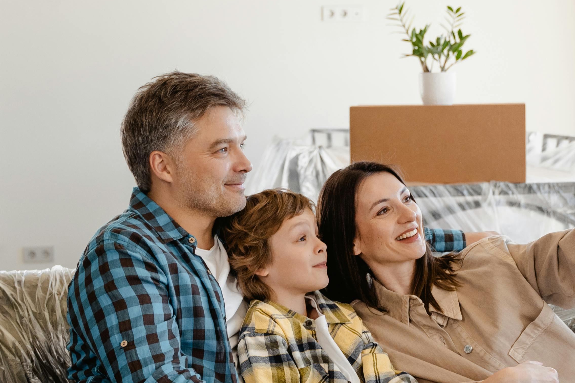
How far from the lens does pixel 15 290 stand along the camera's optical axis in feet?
6.14

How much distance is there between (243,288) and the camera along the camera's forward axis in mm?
1610

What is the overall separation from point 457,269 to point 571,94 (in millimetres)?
3121

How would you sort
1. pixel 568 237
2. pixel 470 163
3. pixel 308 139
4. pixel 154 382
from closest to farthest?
pixel 154 382
pixel 568 237
pixel 470 163
pixel 308 139

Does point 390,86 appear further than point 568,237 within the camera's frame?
Yes

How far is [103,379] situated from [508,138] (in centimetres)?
125

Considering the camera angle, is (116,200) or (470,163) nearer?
(470,163)

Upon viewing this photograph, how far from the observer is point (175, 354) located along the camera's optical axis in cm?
143

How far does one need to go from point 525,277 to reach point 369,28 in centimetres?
290

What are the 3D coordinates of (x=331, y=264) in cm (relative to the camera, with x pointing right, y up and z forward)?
(7, -12, 172)

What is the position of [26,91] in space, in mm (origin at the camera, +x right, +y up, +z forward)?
(-1060, 409, 4402)

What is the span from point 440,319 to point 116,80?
2962mm

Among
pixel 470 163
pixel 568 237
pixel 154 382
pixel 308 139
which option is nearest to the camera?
pixel 154 382

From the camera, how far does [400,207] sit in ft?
5.49

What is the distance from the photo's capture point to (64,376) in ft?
5.96

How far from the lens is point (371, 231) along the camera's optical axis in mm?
1677

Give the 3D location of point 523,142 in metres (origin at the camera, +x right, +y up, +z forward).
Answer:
(0.55, 0.11, 2.42)

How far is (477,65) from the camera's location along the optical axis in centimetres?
461

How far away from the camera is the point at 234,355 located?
1551 millimetres

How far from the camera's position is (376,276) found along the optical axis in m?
1.72

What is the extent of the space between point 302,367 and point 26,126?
10.3 ft

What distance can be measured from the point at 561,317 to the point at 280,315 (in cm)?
69

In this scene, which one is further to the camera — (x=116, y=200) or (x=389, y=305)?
(x=116, y=200)
